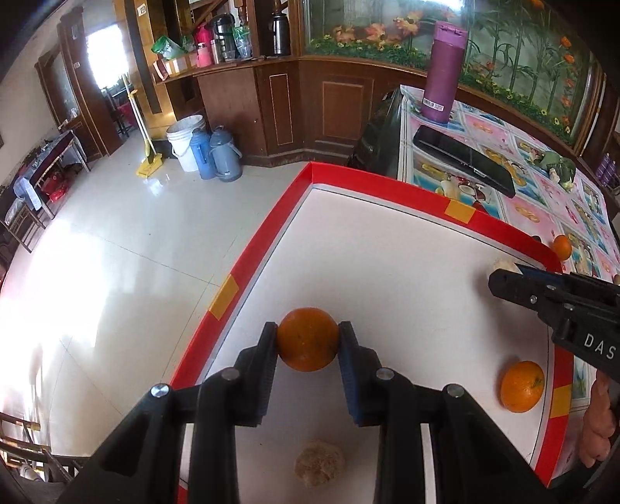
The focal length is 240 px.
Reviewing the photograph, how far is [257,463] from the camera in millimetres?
97

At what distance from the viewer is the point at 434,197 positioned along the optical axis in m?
0.168

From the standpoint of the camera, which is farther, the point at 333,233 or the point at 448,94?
the point at 448,94

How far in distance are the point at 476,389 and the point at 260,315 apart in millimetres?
152

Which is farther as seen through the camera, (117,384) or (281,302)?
(117,384)

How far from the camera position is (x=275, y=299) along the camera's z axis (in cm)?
15.2

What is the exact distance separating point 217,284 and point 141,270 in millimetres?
529

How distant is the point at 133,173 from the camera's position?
66.97 inches

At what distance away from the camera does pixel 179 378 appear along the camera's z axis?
0.106 m

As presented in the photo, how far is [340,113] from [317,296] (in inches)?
54.25

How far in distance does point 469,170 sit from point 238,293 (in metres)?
0.324

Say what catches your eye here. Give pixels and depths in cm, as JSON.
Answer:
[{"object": "orange", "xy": [307, 338], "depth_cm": 10.4}, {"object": "pale tiled floor", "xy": [136, 252], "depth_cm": 118.0}, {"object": "red-rimmed white tray", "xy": [457, 212], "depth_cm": 16.7}, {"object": "white bucket", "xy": [186, 142], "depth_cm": 132.0}]

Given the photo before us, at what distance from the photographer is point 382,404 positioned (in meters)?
0.067

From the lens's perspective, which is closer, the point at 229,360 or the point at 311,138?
the point at 229,360

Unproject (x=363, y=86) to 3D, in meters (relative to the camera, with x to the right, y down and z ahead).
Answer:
(0.302, -0.962, 0.972)

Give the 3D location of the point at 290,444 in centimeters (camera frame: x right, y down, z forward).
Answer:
(-0.9, 9.7, 10.4)

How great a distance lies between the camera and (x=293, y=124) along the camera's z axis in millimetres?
1297

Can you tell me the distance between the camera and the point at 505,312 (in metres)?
0.135
